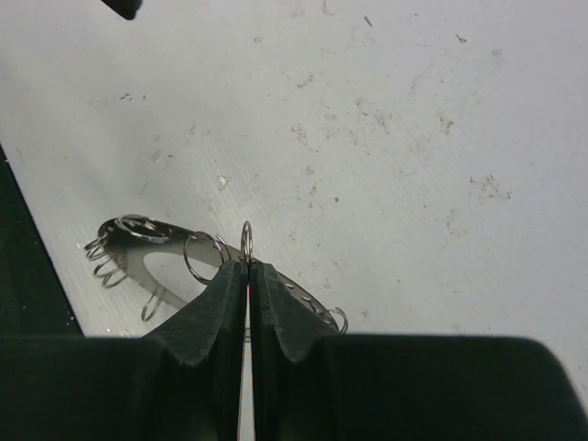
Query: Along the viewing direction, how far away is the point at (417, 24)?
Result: Approximately 39.7 cm.
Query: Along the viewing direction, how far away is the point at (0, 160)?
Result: Approximately 29.8 cm.
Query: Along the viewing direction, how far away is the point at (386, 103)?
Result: Approximately 36.8 cm.
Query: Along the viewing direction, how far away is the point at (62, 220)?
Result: Approximately 29.5 cm.
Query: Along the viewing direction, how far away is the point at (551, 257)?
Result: Approximately 35.5 cm.
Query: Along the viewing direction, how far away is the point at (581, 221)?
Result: Approximately 36.8 cm.
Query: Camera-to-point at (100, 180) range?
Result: Approximately 30.8 cm.
